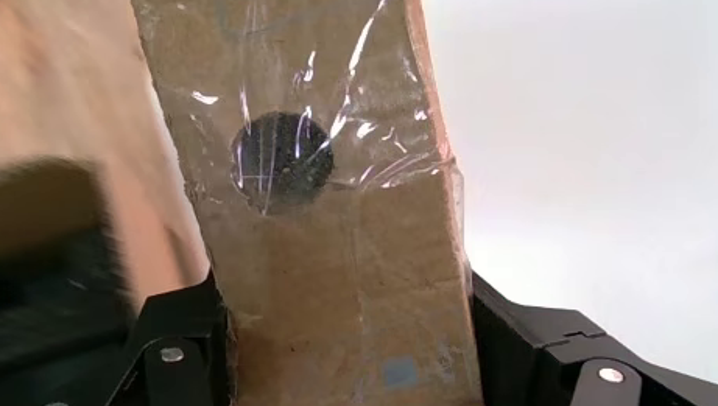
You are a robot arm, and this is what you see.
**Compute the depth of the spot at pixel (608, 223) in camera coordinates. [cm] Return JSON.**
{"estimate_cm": 57.2}

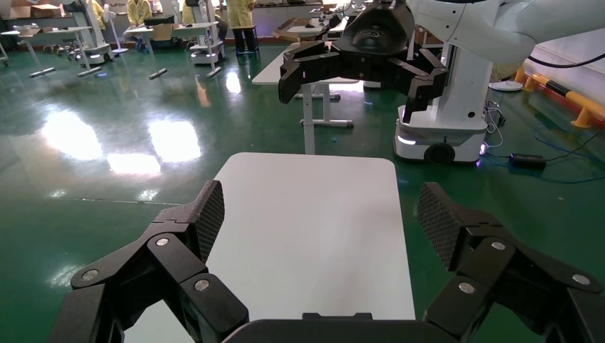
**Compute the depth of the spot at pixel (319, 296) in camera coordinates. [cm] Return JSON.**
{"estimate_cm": 56.8}

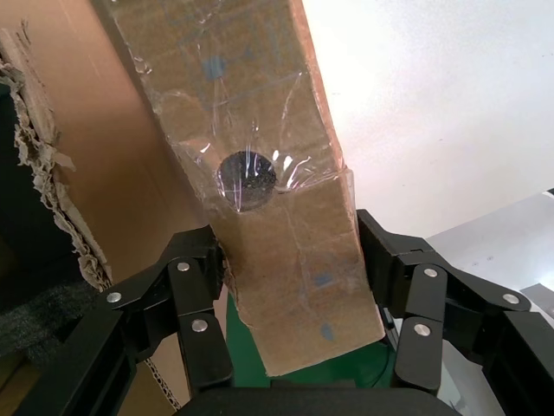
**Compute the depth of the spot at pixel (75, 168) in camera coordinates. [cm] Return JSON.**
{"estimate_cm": 18.2}

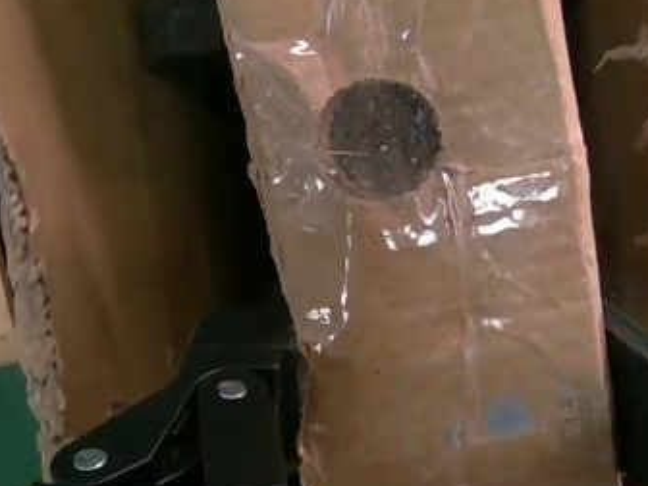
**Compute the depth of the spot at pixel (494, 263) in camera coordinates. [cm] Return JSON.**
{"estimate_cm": 13.5}

